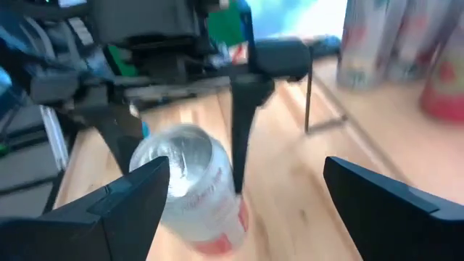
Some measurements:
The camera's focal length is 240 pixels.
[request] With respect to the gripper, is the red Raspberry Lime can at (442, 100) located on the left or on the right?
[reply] Right.
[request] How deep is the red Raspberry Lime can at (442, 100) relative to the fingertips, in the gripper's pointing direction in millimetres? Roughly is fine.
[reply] 139 mm.
